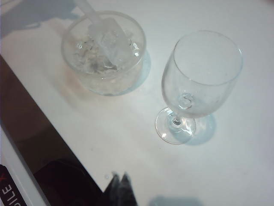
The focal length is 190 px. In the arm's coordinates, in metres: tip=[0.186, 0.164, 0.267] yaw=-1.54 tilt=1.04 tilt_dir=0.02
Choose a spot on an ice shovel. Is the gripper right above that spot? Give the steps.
Ice shovel: at (109, 38)
Spot straight below the gripper: (133, 198)
Error right in the image: about -0.055 m
Error up in the image: about 0.282 m
Image right, in the arm's axes = (cos(yaw), sin(yaw)) = (cos(-1.54), sin(-1.54)) = (0.031, -1.000)
Image up, in the arm's axes = (-sin(yaw), cos(yaw)) = (1.000, 0.031)
Move = error right * image right + error up * image up = -0.055 * (0.031, -1.000) + 0.282 * (1.000, 0.031) = (0.280, 0.064) m
New position = tip + move = (0.186, 0.164) + (0.280, 0.064) = (0.466, 0.228) m
Length of the move = sqrt(0.280^2 + 0.064^2) = 0.287 m
Lined up (within 0.02 m)? 0.287 >= 0.02, so no
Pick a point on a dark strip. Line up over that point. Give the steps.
Dark strip: at (38, 141)
Spot straight below the gripper: (133, 198)
Error right in the image: about -0.198 m
Error up in the image: about 0.101 m
Image right, in the arm's axes = (cos(yaw), sin(yaw)) = (cos(-1.54), sin(-1.54)) = (0.031, -1.000)
Image up, in the arm's axes = (-sin(yaw), cos(yaw)) = (1.000, 0.031)
Move = error right * image right + error up * image up = -0.198 * (0.031, -1.000) + 0.101 * (1.000, 0.031) = (0.095, 0.201) m
New position = tip + move = (0.186, 0.164) + (0.095, 0.201) = (0.281, 0.365) m
Length of the move = sqrt(0.095^2 + 0.201^2) = 0.222 m
Lined up before the move (within 0.02 m)? 0.222 >= 0.02, so no
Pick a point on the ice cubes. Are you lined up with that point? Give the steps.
Ice cubes: at (85, 54)
Spot straight below the gripper: (133, 198)
Error right in the image: about -0.108 m
Error up in the image: about 0.266 m
Image right, in the arm's axes = (cos(yaw), sin(yaw)) = (cos(-1.54), sin(-1.54)) = (0.031, -1.000)
Image up, in the arm's axes = (-sin(yaw), cos(yaw)) = (1.000, 0.031)
Move = error right * image right + error up * image up = -0.108 * (0.031, -1.000) + 0.266 * (1.000, 0.031) = (0.263, 0.116) m
New position = tip + move = (0.186, 0.164) + (0.263, 0.116) = (0.449, 0.280) m
Length of the move = sqrt(0.263^2 + 0.116^2) = 0.287 m
Lined up (within 0.02 m)? 0.287 >= 0.02, so no
